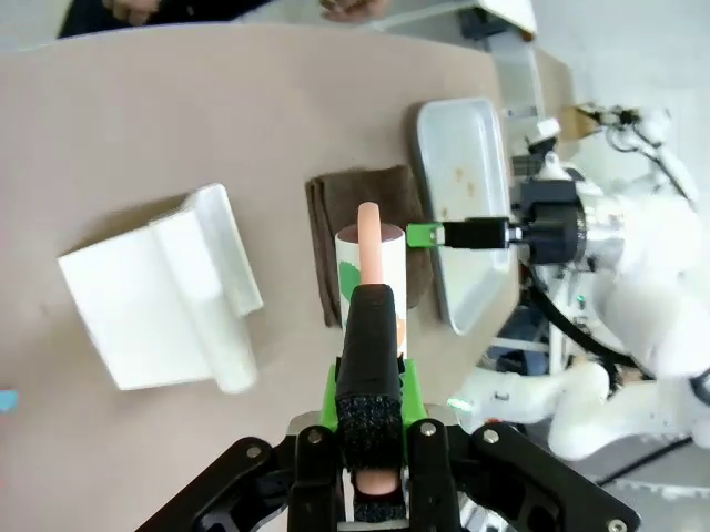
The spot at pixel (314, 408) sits 16 inches from the camera.
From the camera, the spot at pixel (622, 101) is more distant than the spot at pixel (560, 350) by 29 inches.
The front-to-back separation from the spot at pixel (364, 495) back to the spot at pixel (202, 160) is 7 inches.
